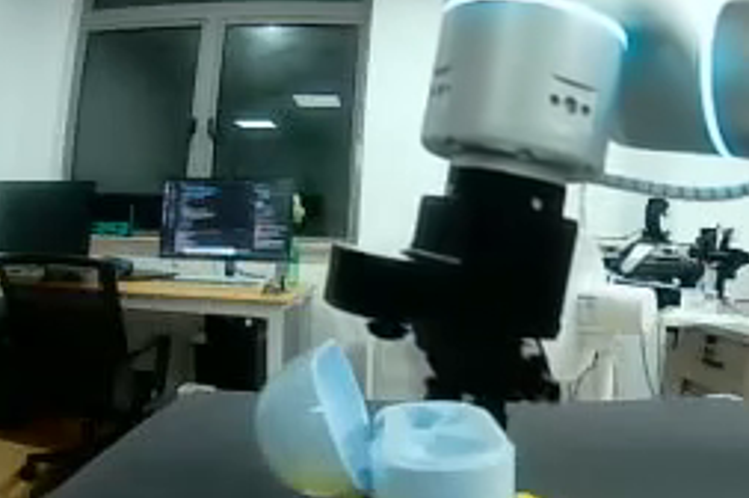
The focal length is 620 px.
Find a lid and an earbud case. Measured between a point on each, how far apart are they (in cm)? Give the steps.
Lid: pixel (309, 422), depth ≈ 11.6 cm
Earbud case: pixel (436, 496), depth ≈ 11.0 cm
Difference in the image plane ≈ 2.8 cm
Depth difference = 11.6 − 11.0 = 0.6 cm
Straight-line distance = √(difference in the image plane² + depth difference²) = √(2.8² + 0.6²) = 2.9 cm
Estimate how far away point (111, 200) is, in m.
2.831
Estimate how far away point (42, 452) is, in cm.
196.4
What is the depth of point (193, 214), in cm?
227.7
